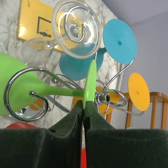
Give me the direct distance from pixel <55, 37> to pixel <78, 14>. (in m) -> roughly 0.045 meters
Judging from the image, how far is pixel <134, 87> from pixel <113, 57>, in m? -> roughly 0.087 meters
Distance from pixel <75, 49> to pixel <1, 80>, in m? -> roughly 0.086 meters
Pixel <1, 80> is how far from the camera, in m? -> roughly 0.145 meters
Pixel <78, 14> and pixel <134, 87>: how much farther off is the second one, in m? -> roughly 0.096 meters
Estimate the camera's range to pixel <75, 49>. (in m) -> roughly 0.175 meters
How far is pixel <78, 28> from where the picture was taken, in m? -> roughly 0.178 meters
